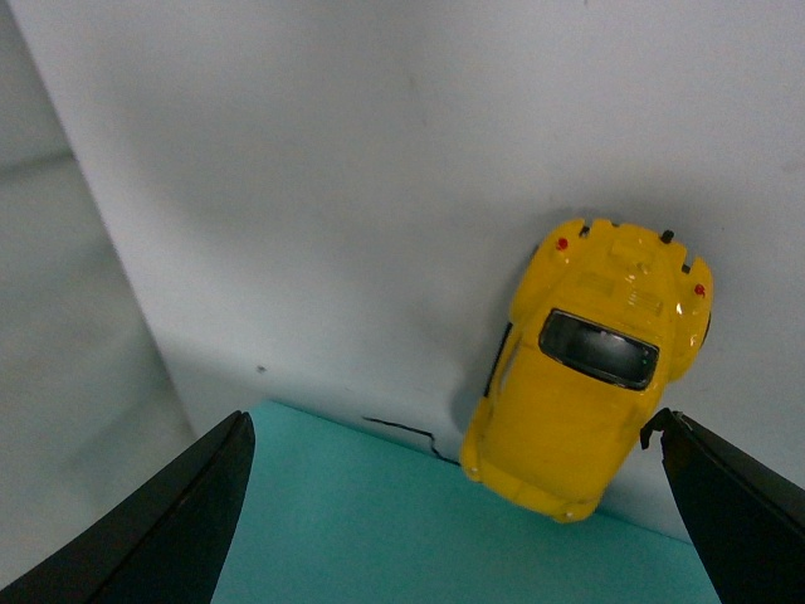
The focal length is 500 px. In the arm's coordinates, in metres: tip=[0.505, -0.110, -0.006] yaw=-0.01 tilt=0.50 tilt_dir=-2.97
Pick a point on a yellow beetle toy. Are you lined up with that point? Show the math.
Yellow beetle toy: pixel (591, 371)
Spot straight below the gripper: (502, 325)
Error right in the image ~ 0.023 m
Error up in the image ~ 0.002 m
Image right, in the arm's axes = (cos(yaw), sin(yaw)) = (cos(-0.01), sin(-0.01)) = (1.000, -0.010)
Image up, in the arm's axes = (-sin(yaw), cos(yaw)) = (0.010, 1.000)
Move = error right * image right + error up * image up = 0.023 * (1.000, -0.010) + 0.002 * (0.010, 1.000) = (0.023, 0.002) m
Goal = tip + move = (0.505, -0.110) + (0.023, 0.002) = (0.528, -0.108) m
Length of the move = sqrt(0.023**2 + 0.002**2) = 0.023 m
Lined up (within 0.02 m)? 0.023 >= 0.02, so no
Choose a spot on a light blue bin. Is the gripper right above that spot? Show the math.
Light blue bin: pixel (415, 529)
Spot straight below the gripper: (502, 325)
Error right in the image ~ -0.015 m
Error up in the image ~ -0.087 m
Image right, in the arm's axes = (cos(yaw), sin(yaw)) = (cos(-0.01), sin(-0.01)) = (1.000, -0.010)
Image up, in the arm's axes = (-sin(yaw), cos(yaw)) = (0.010, 1.000)
Move = error right * image right + error up * image up = -0.015 * (1.000, -0.010) + (-0.087) * (0.010, 1.000) = (-0.016, -0.087) m
Goal = tip + move = (0.505, -0.110) + (-0.016, -0.087) = (0.489, -0.197) m
Length of the move = sqrt((-0.016)**2 + (-0.087)**2) = 0.088 m
Lined up (within 0.02 m)? 0.088 >= 0.02, so no
